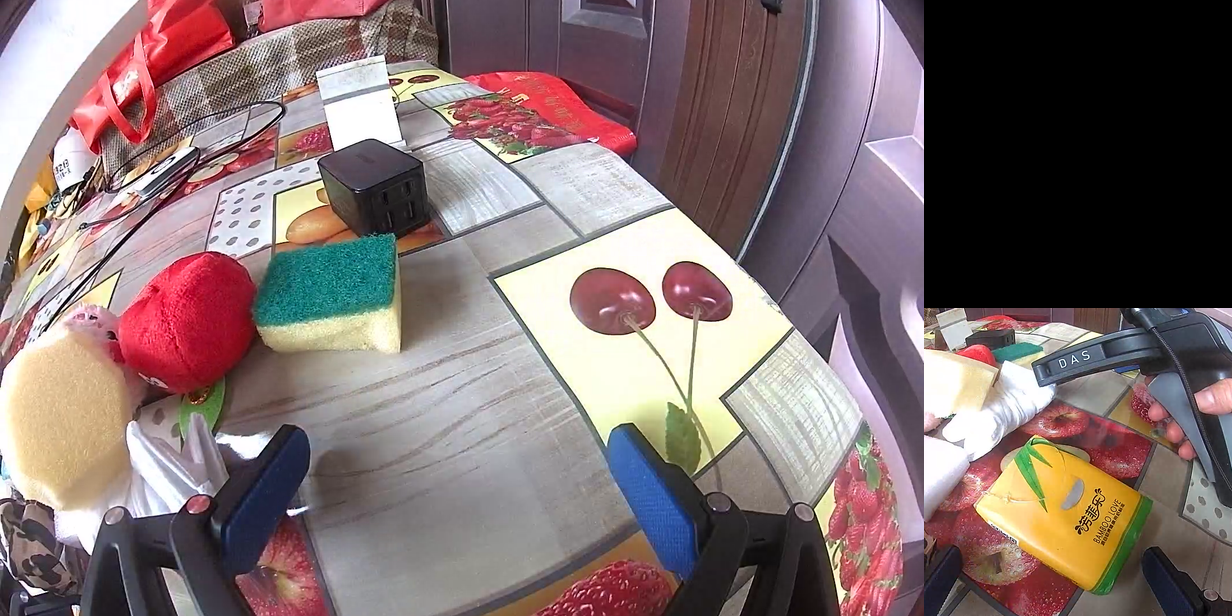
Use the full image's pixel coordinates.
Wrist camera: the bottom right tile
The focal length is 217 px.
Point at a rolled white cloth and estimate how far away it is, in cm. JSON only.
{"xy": [1006, 407], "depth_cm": 14.5}
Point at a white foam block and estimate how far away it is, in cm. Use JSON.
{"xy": [925, 471], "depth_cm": 12.3}
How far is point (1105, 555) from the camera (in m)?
0.088
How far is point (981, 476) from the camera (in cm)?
14.0
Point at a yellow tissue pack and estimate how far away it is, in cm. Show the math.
Position in the image: (1066, 513)
Edges: (1001, 473), (1130, 552)
Size in pixels = sqrt((1130 - 1001)^2 + (552 - 473)^2) = 151 px
True size ≈ 7.1 cm
Distance = focal length * true size / size in pixels = 217 * 7.1 / 151 = 10.2 cm
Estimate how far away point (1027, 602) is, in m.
0.100
